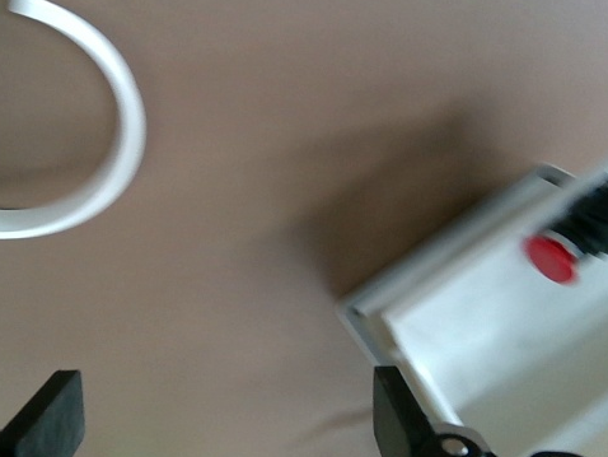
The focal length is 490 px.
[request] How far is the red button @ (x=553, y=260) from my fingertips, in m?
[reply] Estimated at 0.363 m.
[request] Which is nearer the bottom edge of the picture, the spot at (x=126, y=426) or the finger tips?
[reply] The spot at (x=126, y=426) is nearer the bottom of the picture than the finger tips.
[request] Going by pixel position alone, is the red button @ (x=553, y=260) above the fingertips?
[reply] Yes.
